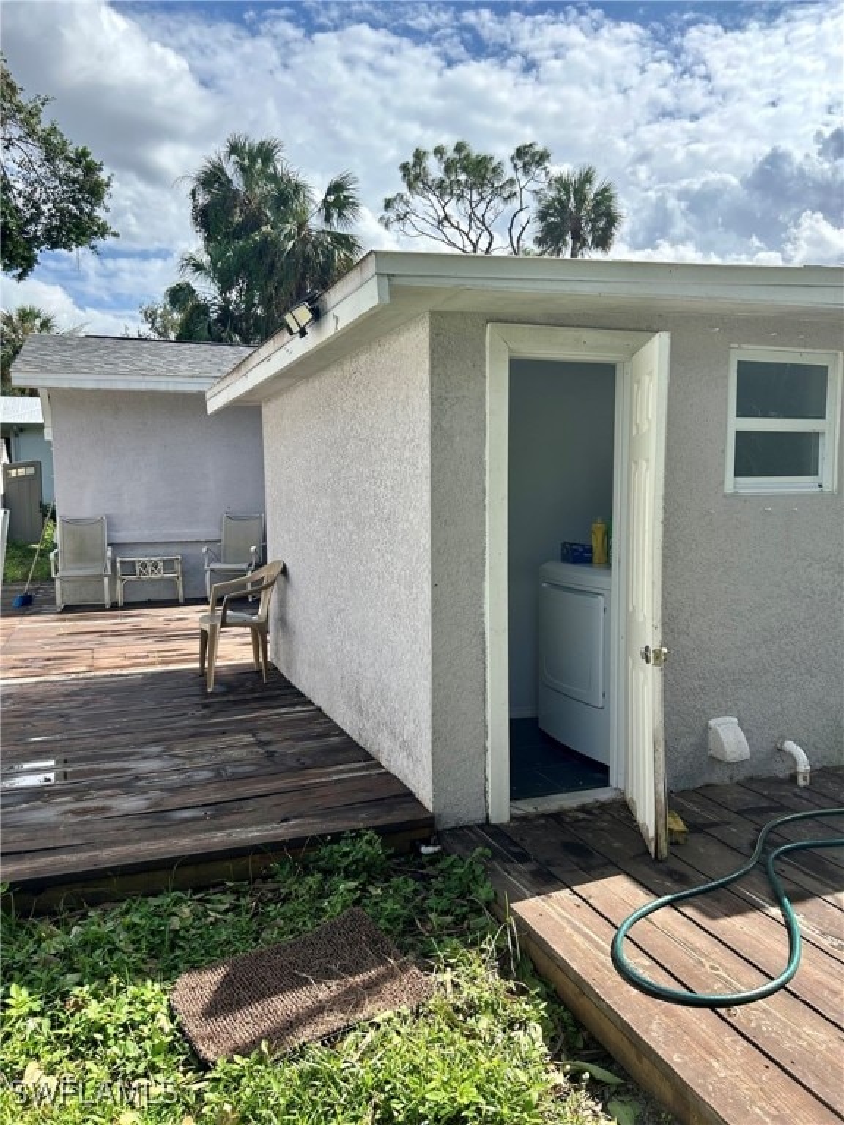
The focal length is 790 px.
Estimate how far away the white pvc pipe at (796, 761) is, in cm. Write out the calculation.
Edge pixels: (782, 740), (808, 785)
Physical size ≈ 25.2 cm
Size in the image = √((808 - 782)² + (785 - 740)²) = 52 px
Depth = focal length · physical size / size in the image = 790 · 25.2 / 52 = 382.8 cm
